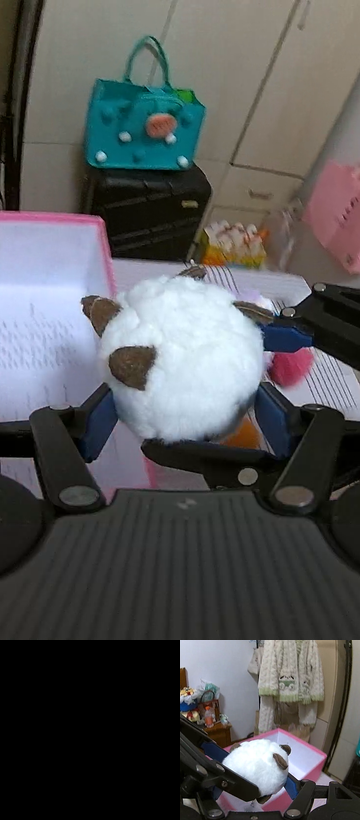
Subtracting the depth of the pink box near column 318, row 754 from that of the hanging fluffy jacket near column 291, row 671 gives 49.5 centimeters.
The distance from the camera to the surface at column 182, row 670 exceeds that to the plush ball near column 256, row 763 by 82.5 centimeters.
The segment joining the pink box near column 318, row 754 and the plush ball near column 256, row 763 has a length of 30.4 centimeters.
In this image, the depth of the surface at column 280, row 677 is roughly 87.1 centimeters.
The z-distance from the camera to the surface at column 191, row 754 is 7.0 centimeters.
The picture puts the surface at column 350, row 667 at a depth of 77.2 centimeters.
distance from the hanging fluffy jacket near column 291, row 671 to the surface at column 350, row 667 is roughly 45.4 centimeters
